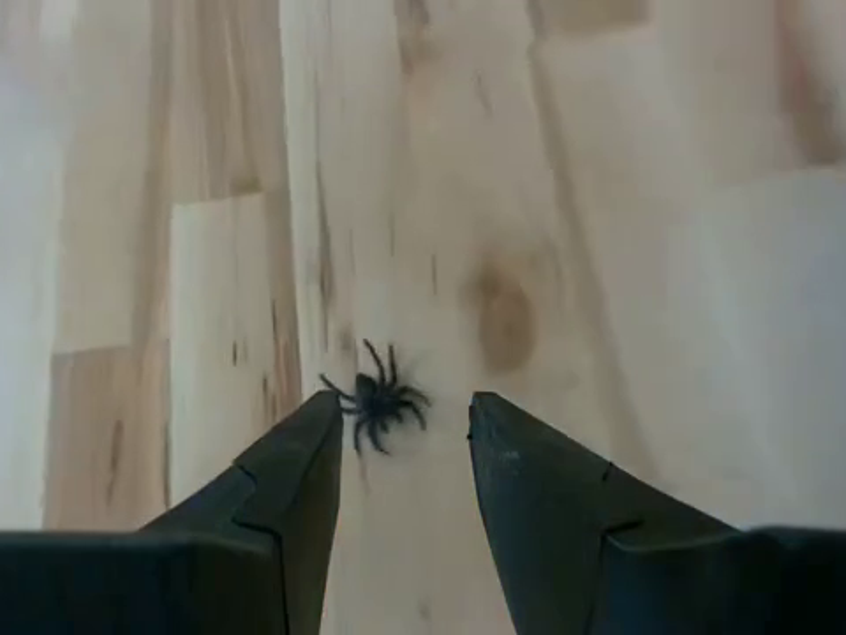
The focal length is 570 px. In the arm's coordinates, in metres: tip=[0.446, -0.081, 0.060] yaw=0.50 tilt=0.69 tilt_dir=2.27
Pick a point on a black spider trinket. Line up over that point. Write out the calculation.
Black spider trinket: at (374, 397)
Where the gripper would land: (430, 455)
Gap right in the image ≈ -0.016 m
Gap up in the image ≈ 0.018 m
Image right, in the arm's axes = (cos(yaw), sin(yaw)) = (cos(0.50), sin(0.50)) = (0.878, 0.479)
Image up, in the arm's axes = (-sin(yaw), cos(yaw)) = (-0.479, 0.878)
Move = gap right * image right + gap up * image up = -0.016 * (0.878, 0.479) + 0.018 * (-0.479, 0.878) = (-0.023, 0.008) m
Goal = tip + move = (0.446, -0.081) + (-0.023, 0.008) = (0.423, -0.073) m
Length of the move = sqrt((-0.023)^2 + 0.008^2) = 0.024 m
Lined up already (within 0.02 m)? 0.024 >= 0.02, so no
